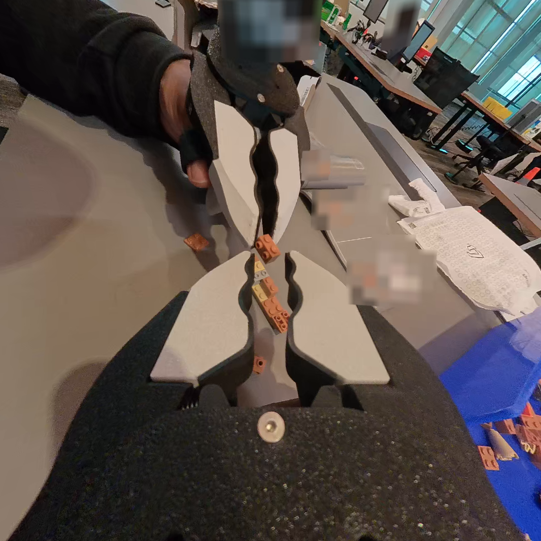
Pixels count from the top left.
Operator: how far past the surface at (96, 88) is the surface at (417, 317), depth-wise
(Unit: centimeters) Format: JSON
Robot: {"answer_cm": 5.3}
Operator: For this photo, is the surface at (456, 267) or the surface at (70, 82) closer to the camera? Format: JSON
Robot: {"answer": "surface at (70, 82)"}
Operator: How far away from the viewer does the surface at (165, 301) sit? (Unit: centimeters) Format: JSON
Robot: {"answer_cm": 17.6}
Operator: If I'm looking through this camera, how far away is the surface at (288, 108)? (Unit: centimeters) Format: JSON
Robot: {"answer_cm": 17.1}
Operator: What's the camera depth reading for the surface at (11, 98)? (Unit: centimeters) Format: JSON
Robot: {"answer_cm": 119.0}
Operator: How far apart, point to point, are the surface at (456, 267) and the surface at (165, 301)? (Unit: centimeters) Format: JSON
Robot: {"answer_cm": 38.6}
